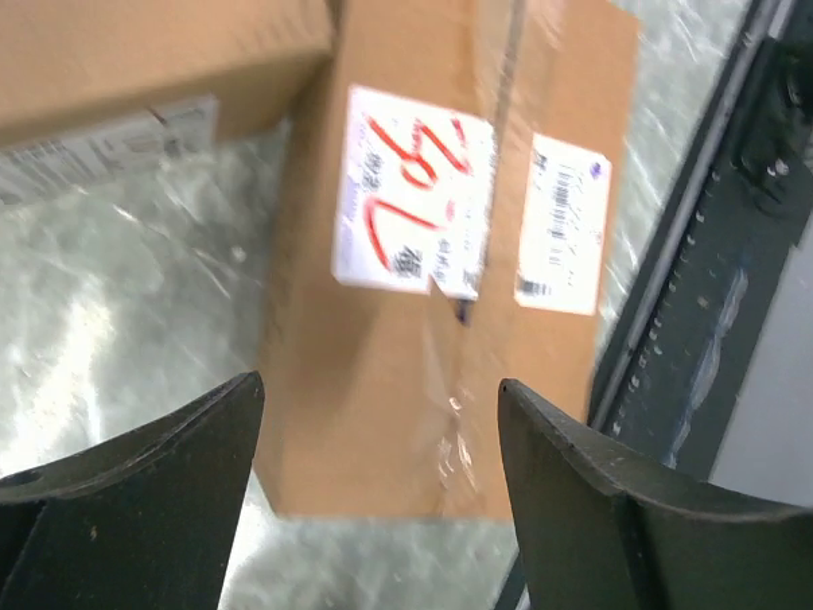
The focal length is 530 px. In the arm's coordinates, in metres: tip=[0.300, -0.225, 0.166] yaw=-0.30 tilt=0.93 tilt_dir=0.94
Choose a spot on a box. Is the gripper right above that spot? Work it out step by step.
Box: pixel (388, 350)
Spot straight below the gripper: (322, 368)
Error right in the image ≈ 0.027 m
Error up in the image ≈ 0.006 m
Image right, in the arm's axes = (cos(yaw), sin(yaw)) = (cos(-0.30), sin(-0.30)) = (0.955, -0.296)
Image up, in the arm's axes = (-sin(yaw), cos(yaw)) = (0.296, 0.955)
Move = error right × image right + error up × image up = 0.027 × (0.955, -0.296) + 0.006 × (0.296, 0.955) = (0.028, -0.002) m
New position = tip + move = (0.300, -0.225) + (0.028, -0.002) = (0.328, -0.227) m
Distance to move = √(0.028² + (-0.002)²) = 0.028 m
Lined up (within 0.02 m)? 0.028 ≥ 0.02, so no
